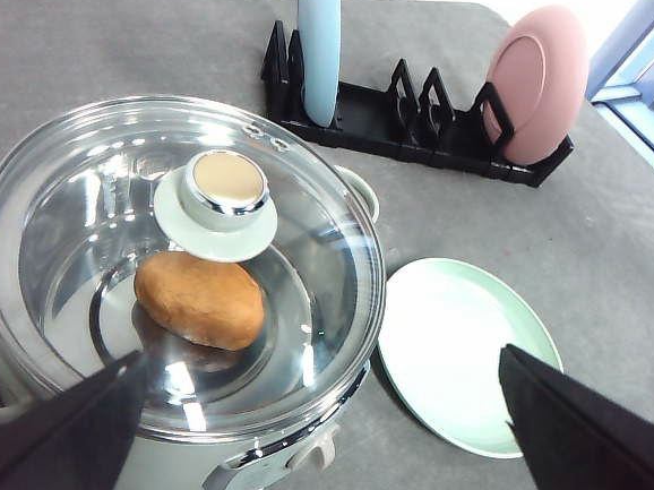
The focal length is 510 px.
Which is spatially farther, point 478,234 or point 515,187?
point 515,187

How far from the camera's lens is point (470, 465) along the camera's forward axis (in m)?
0.455

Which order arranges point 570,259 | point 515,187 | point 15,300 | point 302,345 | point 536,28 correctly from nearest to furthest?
1. point 15,300
2. point 302,345
3. point 536,28
4. point 570,259
5. point 515,187

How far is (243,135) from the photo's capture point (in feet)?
1.243

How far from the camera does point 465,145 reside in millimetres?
728

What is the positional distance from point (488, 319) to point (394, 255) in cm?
12.3

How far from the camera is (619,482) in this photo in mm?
82

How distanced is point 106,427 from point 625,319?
0.683 m

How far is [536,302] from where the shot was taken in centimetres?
60.9

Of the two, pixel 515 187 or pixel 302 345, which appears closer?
pixel 302 345

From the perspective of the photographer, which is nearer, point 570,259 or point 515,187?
point 570,259

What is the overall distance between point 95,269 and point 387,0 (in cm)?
79.3

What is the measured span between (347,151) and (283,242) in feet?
0.824

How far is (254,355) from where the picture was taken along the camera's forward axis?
404 millimetres

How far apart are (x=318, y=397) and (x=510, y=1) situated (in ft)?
3.550

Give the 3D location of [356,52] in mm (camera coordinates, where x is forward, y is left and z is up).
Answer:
(803, -47, 302)

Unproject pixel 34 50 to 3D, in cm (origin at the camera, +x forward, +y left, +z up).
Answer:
(57.3, 32.4, 21.6)

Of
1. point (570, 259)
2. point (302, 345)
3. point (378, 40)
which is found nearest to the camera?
point (302, 345)

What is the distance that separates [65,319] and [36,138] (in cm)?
12.7

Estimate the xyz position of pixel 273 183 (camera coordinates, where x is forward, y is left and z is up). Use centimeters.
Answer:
(39.5, 4.1, 4.7)

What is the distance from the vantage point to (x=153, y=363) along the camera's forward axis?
38.0 centimetres

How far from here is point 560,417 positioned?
0.097 metres

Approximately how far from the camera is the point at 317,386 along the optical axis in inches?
11.95
